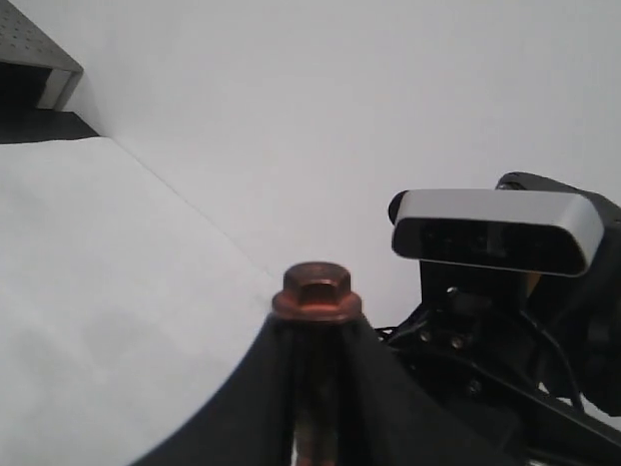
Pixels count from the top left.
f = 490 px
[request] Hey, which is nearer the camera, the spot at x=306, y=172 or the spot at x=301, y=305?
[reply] The spot at x=301, y=305.
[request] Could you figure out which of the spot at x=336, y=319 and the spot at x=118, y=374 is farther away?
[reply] The spot at x=118, y=374.
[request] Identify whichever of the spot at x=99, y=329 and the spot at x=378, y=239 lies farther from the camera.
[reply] The spot at x=378, y=239.
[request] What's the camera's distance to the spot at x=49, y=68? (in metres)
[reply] 0.705 m.
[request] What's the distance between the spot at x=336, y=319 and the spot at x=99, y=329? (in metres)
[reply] 0.441 m.
